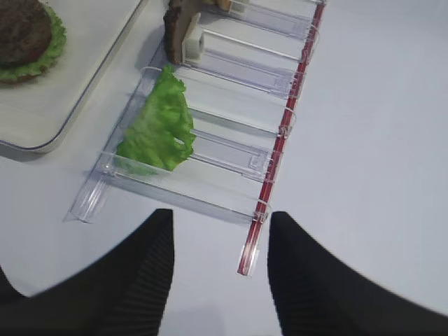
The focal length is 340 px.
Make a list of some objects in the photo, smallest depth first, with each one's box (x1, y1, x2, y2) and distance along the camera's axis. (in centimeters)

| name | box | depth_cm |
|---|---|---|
| green lettuce leaf | [117, 65, 195, 171] | 33.0 |
| brown burger patty | [0, 0, 52, 66] | 38.0 |
| white tray | [0, 0, 146, 152] | 38.5 |
| green lettuce leaf | [0, 6, 66, 81] | 39.5 |

